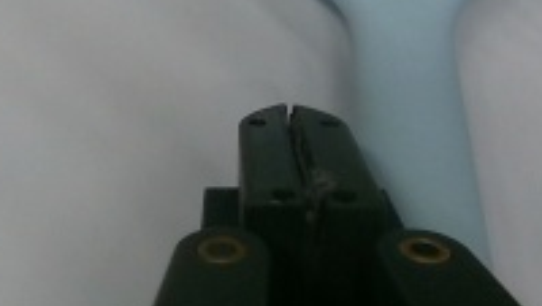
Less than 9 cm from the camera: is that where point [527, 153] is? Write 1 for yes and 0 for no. 0
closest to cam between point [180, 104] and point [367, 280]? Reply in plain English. Out of point [180, 104] and point [367, 280], closest to the camera is point [367, 280].
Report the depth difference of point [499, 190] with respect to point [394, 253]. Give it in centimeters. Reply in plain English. The depth gap between point [394, 253] and the farther point [499, 190] is 5.9 cm.
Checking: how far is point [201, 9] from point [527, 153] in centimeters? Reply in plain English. The distance of point [201, 9] from point [527, 153] is about 8.0 cm.
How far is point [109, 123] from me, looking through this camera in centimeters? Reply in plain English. The camera is separated from point [109, 123] by 12.5 cm.
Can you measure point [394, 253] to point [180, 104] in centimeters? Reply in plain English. A straight line from point [394, 253] to point [180, 104] would be 6.9 cm long.
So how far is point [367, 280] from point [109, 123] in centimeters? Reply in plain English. Measured point to point, point [367, 280] and point [109, 123] are 7.1 cm apart.
